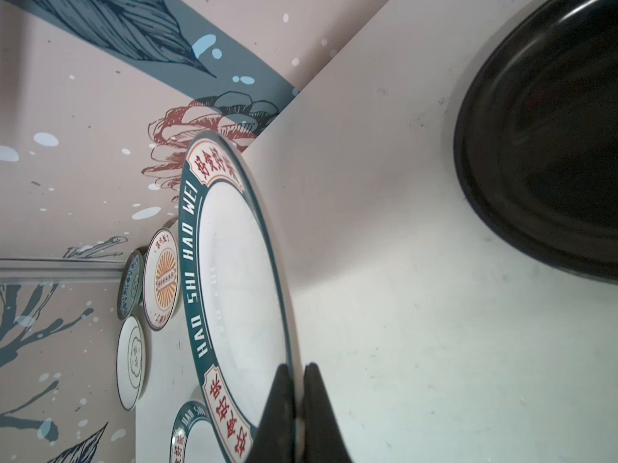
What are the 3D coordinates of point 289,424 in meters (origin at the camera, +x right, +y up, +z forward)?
(-0.005, -0.047, 0.068)

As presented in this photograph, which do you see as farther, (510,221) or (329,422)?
(510,221)

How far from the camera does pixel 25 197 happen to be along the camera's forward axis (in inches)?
14.87

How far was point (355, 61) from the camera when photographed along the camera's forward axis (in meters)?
0.256

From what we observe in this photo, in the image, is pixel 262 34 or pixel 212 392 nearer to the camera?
pixel 212 392

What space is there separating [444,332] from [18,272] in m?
0.776

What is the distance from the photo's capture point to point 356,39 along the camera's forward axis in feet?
0.847

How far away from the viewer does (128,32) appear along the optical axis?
0.230 m

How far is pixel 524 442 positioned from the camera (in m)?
0.153

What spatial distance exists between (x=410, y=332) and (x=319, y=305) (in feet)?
0.283

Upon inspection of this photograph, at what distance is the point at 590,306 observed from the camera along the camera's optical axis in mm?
142

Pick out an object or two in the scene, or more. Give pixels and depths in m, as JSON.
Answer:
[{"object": "black plate", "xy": [570, 140], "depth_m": 0.149}]

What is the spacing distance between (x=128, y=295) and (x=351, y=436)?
0.578 meters

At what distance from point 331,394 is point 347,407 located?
17 millimetres

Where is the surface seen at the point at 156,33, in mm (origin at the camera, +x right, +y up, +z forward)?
(-144, 175, 236)

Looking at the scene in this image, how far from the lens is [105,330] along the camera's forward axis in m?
0.606

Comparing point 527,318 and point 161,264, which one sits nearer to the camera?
point 527,318

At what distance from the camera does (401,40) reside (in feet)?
0.738
